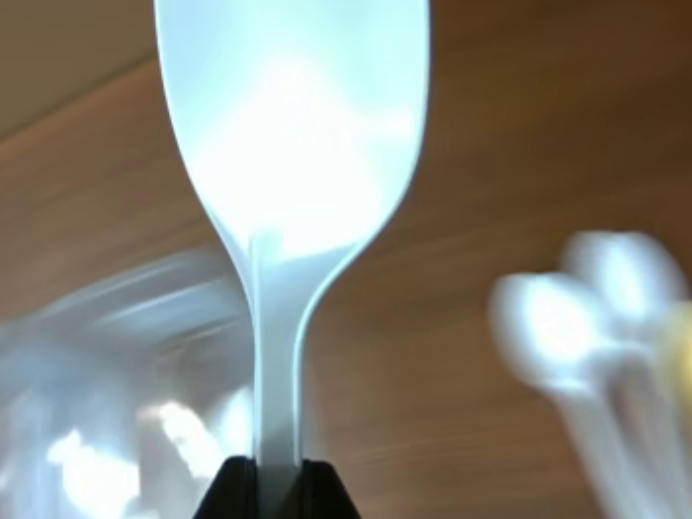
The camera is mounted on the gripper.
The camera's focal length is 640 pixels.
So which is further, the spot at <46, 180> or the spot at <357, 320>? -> spot at <46, 180>
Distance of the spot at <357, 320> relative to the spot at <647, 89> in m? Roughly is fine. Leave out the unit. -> 0.20
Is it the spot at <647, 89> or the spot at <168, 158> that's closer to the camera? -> spot at <647, 89>
